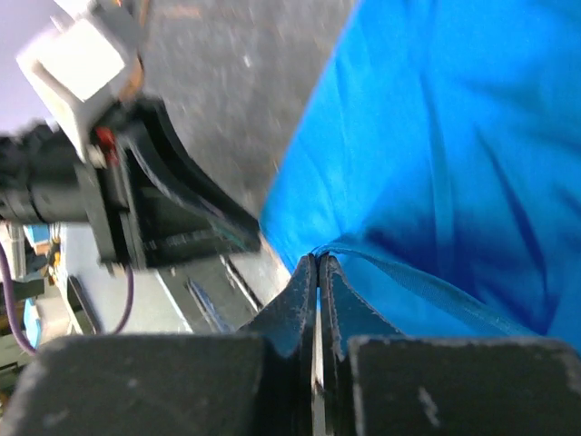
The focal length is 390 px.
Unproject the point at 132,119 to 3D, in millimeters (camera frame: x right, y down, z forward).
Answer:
(-94, -59, 243)

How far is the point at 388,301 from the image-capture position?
0.730 feet

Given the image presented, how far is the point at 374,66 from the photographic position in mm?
211

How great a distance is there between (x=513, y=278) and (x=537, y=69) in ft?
0.300

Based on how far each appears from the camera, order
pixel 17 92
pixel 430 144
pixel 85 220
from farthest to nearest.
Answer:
pixel 17 92
pixel 85 220
pixel 430 144

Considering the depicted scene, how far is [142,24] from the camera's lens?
1.382 feet

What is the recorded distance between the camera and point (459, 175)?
0.185m

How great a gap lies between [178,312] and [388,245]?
1.014 feet

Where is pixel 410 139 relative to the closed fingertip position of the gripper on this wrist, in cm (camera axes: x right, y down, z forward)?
(5.2, -5.9, 5.2)

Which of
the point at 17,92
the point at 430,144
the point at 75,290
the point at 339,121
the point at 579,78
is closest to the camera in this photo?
the point at 579,78

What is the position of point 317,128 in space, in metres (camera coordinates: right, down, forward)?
(0.017, -0.056, 0.248)

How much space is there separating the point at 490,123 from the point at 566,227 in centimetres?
5.5

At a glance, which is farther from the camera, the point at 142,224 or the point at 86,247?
the point at 86,247

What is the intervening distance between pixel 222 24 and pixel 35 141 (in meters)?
0.161

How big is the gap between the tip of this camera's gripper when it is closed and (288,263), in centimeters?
14.5

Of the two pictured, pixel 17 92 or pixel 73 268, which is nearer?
pixel 17 92

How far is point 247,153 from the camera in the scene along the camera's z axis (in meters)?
0.317

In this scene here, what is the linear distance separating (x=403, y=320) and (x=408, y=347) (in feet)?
0.646

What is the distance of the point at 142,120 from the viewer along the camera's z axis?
253 mm

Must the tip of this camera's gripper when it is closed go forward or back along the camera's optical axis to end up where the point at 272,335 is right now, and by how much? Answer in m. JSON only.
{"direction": "back", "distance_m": 0.073}

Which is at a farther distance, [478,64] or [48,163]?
[48,163]

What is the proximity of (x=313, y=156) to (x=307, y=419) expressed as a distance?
204 millimetres

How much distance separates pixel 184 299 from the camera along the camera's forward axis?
17.16 inches

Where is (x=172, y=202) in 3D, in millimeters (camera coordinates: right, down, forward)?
(-74, -10, 254)

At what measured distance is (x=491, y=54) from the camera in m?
0.165

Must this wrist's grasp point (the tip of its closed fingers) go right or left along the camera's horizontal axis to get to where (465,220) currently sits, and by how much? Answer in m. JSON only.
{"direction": "right", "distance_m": 0.074}

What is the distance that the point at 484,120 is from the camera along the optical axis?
0.566 ft
